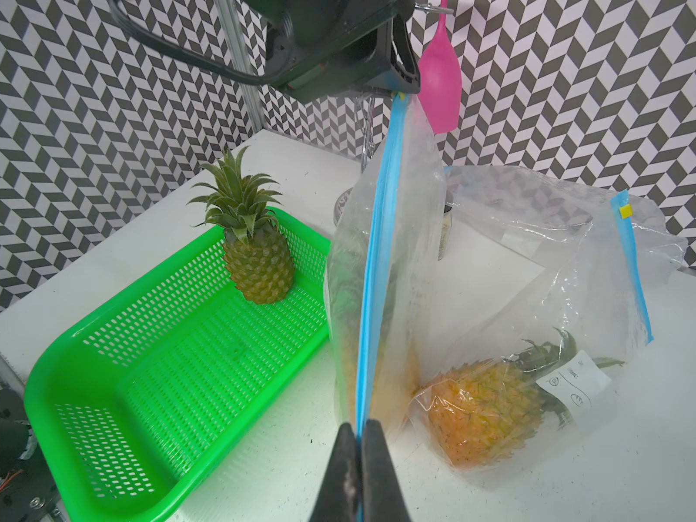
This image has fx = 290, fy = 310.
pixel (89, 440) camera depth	30.5 centimetres
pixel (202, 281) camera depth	45.8 centimetres
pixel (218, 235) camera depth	45.1 centimetres
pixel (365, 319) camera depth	11.5 centimetres
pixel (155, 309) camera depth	41.4 centimetres
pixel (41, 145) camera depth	49.6 centimetres
